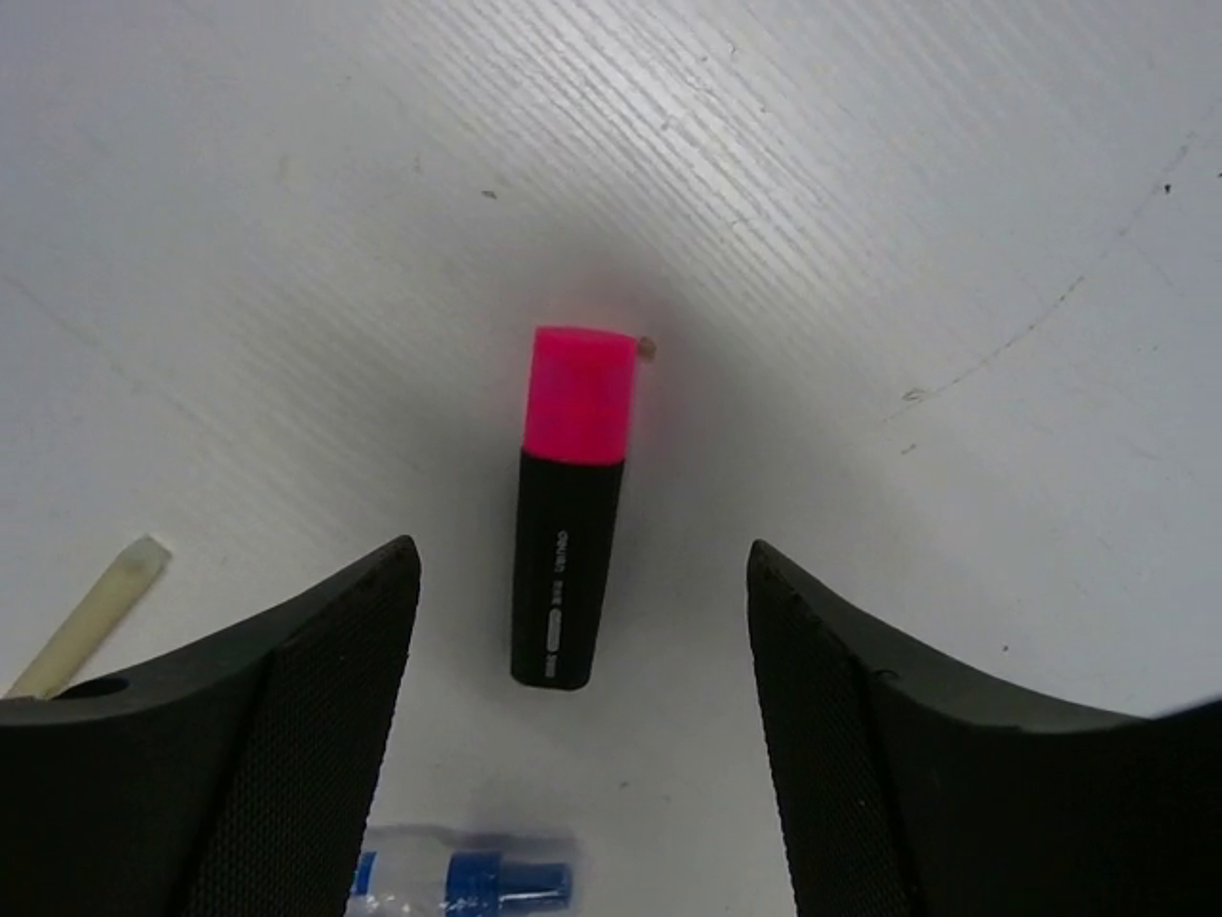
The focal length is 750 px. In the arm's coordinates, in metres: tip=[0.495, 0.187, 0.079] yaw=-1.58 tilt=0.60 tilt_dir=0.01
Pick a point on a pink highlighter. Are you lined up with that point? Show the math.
Pink highlighter: at (568, 507)
Spot straight below the gripper: (589, 484)
Gap right in the picture ≈ -0.006 m
Gap up in the picture ≈ -0.007 m
Picture right, in the arm's axes = (cos(yaw), sin(yaw)) = (cos(-1.58), sin(-1.58)) = (-0.009, -1.000)
Picture up, in the arm's axes = (-sin(yaw), cos(yaw)) = (1.000, -0.009)
Move = gap right × picture right + gap up × picture up = -0.006 × (-0.009, -1.000) + (-0.007) × (1.000, -0.009) = (-0.007, 0.006) m
New position = tip + move = (0.495, 0.187) + (-0.007, 0.006) = (0.488, 0.193) m
Length of the move = √((-0.007)² + 0.006²) = 0.009 m
Lined up (within 0.02 m)? 0.009 < 0.02, so yes
